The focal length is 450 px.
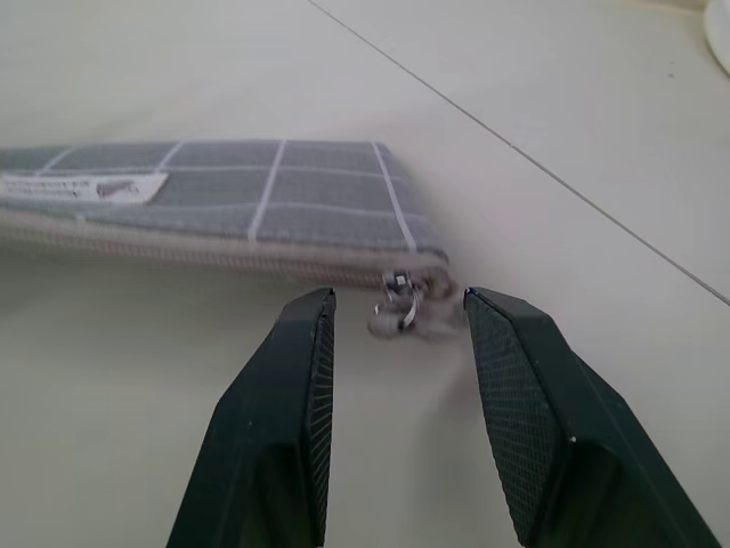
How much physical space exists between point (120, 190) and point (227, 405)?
3.96 inches

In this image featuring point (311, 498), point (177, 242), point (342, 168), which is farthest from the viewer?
point (342, 168)

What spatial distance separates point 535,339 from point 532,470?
1.9 centimetres

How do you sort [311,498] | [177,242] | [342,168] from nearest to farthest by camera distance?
[311,498] < [177,242] < [342,168]

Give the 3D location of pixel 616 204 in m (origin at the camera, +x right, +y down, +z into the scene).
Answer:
(0.112, -0.030, 0.195)

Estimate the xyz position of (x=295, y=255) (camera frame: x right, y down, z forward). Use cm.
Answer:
(-1.5, -0.4, 10.6)

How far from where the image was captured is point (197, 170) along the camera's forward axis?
0.148 meters

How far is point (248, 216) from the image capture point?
11.7cm

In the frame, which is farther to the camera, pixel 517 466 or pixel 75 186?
pixel 75 186

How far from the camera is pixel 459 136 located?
0.224 meters

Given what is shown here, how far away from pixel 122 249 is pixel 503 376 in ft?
0.326

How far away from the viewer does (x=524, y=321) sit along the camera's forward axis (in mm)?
74

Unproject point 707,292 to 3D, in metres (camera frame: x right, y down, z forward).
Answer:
(0.129, 0.007, 0.165)

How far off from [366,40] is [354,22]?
2.8cm

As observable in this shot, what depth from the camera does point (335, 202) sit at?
0.130m

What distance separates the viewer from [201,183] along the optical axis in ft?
0.460

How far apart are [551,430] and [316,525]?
3.5cm

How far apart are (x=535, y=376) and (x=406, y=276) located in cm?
4.9

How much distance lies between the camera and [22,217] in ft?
0.380

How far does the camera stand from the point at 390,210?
126mm

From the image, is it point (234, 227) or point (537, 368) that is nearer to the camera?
point (537, 368)

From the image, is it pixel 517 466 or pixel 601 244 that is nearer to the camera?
pixel 517 466

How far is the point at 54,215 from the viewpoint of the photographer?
0.115 m
